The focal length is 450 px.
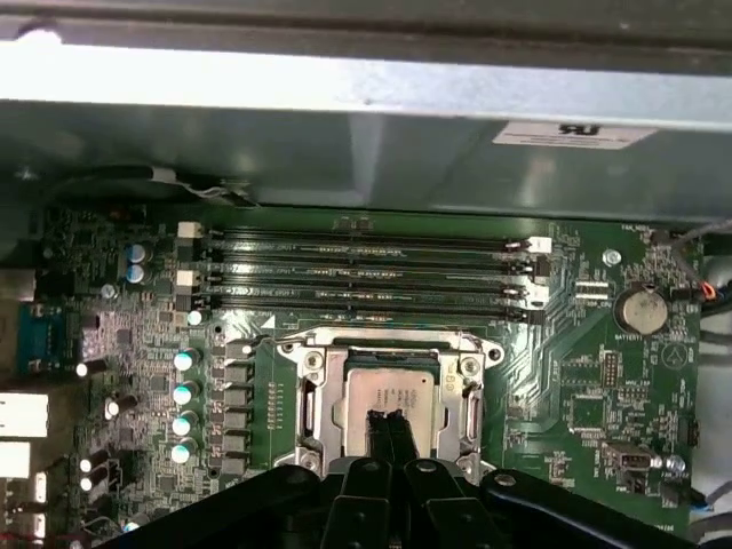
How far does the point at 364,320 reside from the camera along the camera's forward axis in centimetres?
20.8

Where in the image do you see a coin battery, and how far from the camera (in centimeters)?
(641, 309), 20.4 centimeters

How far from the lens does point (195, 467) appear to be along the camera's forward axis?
8.27 inches

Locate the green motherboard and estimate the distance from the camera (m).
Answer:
(572,389), 0.211 m

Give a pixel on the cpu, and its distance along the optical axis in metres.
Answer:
[388,387], 0.202 metres

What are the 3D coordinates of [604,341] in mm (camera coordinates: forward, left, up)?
(210, -112, -27)

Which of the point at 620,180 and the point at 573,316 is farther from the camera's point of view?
the point at 573,316

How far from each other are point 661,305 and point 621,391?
1.72 inches

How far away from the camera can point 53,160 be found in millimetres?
144

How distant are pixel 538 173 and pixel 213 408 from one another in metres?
0.170

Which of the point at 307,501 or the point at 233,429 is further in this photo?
the point at 233,429

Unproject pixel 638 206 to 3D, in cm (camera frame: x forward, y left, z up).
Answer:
(17.5, -10.7, 3.0)

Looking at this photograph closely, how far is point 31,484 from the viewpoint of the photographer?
0.637 feet

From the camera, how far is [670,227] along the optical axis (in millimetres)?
208

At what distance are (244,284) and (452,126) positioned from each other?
0.450 ft

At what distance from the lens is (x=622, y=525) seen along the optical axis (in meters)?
0.090

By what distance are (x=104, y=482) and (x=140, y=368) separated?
0.174ft

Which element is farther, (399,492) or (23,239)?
(23,239)

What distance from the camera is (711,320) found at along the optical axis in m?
0.226

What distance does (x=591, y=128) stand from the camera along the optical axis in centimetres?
9.2
